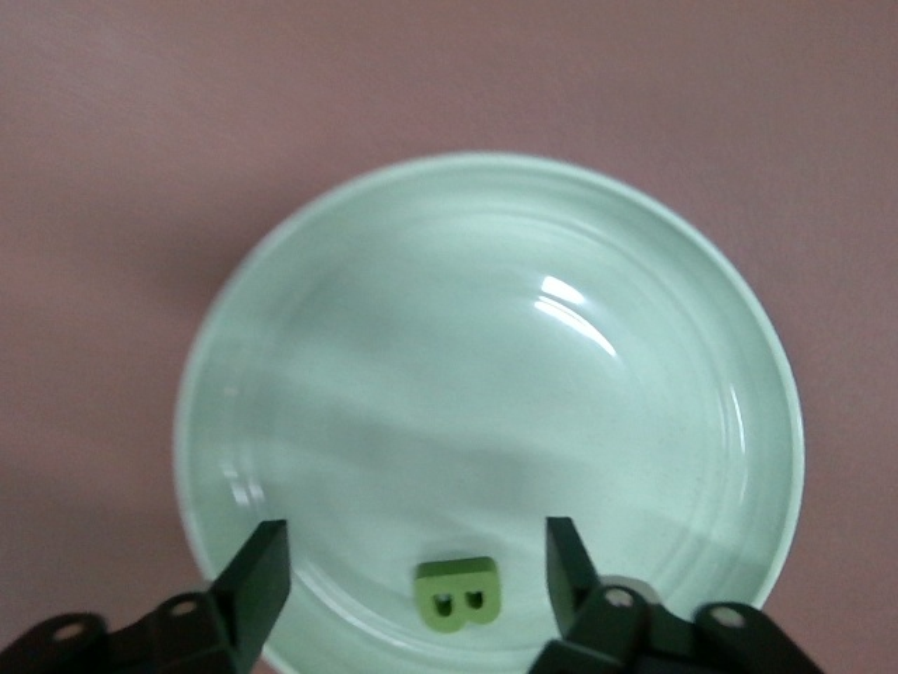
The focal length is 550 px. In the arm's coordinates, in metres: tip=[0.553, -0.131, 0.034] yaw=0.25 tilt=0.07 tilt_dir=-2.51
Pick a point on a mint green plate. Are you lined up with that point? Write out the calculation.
Mint green plate: at (479, 344)
Where the gripper would land: (427, 489)
Offset right in the image ≈ 0.020 m
Offset up in the image ≈ 0.054 m
Image right, in the arm's axes = (cos(yaw), sin(yaw)) = (cos(0.25), sin(0.25)) = (0.969, 0.247)
Image up, in the arm's axes = (-sin(yaw), cos(yaw)) = (-0.247, 0.969)
Move = offset right × image right + offset up × image up = 0.020 × (0.969, 0.247) + 0.054 × (-0.247, 0.969) = (0.006, 0.057) m
Target = tip + move = (0.553, -0.131) + (0.006, 0.057) = (0.559, -0.074) m
Distance to move = √(0.006² + 0.057²) = 0.057 m
Lined up (within 0.02 m)? 0.057 ≥ 0.02, so no
